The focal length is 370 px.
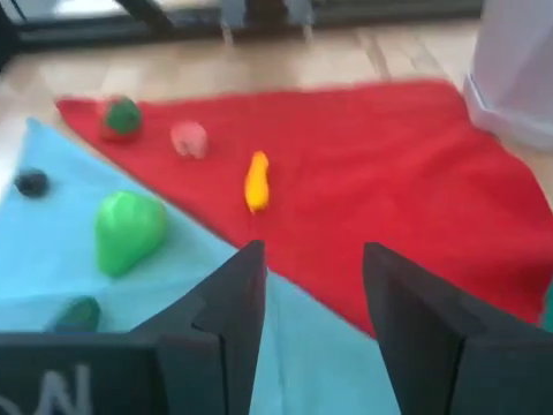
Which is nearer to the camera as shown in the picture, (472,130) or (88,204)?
(88,204)

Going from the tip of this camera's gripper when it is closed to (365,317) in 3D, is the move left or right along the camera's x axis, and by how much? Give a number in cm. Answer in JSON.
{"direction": "right", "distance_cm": 4.7}

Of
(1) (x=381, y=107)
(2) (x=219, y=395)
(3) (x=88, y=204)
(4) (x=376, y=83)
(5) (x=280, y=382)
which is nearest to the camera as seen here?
(2) (x=219, y=395)

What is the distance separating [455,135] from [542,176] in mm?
80

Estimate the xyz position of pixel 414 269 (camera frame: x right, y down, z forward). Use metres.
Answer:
(0.033, 0.015, 0.089)

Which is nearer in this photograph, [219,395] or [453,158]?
[219,395]

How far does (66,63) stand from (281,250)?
0.422 meters

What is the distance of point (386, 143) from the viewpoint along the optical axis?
0.352m

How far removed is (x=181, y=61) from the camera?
48.1 centimetres

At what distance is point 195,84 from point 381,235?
11.35 inches

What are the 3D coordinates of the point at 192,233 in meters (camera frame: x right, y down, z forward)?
(-0.065, 0.020, 0.292)

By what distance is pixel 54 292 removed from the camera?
0.868 ft

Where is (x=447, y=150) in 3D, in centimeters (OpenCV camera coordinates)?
(15.5, -5.2, 33.7)

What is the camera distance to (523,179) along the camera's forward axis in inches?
12.00

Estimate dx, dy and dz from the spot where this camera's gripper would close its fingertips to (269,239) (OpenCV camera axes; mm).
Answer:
(-16, 6, 176)

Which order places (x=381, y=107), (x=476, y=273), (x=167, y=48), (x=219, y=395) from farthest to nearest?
(x=167, y=48)
(x=381, y=107)
(x=476, y=273)
(x=219, y=395)

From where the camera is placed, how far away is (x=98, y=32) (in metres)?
0.507

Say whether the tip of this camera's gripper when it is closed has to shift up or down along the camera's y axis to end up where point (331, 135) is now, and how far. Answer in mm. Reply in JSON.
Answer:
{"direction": "up", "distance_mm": 88}

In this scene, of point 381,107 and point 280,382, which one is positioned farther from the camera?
point 381,107

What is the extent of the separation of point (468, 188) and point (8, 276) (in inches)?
14.43

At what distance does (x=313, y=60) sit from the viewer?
467mm

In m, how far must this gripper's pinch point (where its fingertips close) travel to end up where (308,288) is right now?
0.153

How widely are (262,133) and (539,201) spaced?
0.805 feet

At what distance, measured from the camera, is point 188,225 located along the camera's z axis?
0.297m

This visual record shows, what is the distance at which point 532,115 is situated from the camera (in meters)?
0.324

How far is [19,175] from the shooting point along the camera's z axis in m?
0.326

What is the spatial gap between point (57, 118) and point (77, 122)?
38 mm
